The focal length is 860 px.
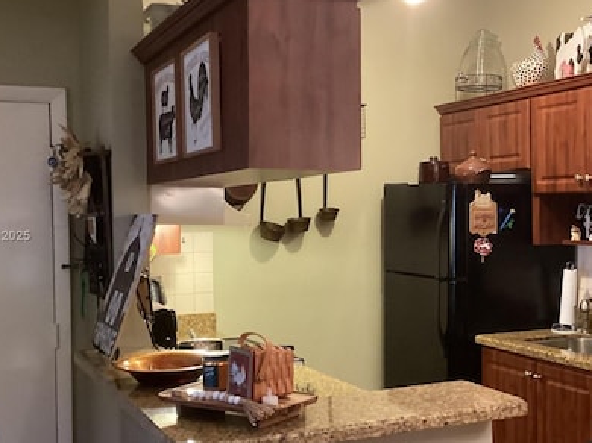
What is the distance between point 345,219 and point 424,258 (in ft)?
1.81

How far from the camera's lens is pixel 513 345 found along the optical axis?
3.82 m

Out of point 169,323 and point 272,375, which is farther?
point 169,323

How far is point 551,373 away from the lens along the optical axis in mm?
3616

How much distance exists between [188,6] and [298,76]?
44 cm

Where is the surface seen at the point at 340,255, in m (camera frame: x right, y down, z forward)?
(0.24, 0.18, 4.56)

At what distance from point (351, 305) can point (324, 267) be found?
10.3 inches

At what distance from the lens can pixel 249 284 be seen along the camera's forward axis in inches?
173

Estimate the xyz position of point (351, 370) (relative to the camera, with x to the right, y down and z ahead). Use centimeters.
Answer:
(30, 81, 460)

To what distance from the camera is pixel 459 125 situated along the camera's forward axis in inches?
180

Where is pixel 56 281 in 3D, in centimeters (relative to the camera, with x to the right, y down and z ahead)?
(-100, 25, 364)

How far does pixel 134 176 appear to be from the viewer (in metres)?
3.09

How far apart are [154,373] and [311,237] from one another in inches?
85.4

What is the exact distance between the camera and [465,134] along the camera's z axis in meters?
4.53

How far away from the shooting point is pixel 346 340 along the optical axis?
459cm

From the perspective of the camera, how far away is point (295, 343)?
14.8 feet

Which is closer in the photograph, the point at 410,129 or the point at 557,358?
the point at 557,358

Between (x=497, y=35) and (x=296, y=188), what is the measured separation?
55.6 inches

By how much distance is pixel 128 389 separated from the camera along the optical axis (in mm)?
2451

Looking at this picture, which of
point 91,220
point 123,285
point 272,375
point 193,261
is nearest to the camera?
point 272,375

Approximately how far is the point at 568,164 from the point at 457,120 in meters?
0.87

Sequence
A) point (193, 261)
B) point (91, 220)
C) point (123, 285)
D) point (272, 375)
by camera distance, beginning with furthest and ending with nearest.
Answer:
point (193, 261), point (91, 220), point (123, 285), point (272, 375)

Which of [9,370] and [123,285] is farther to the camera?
[9,370]
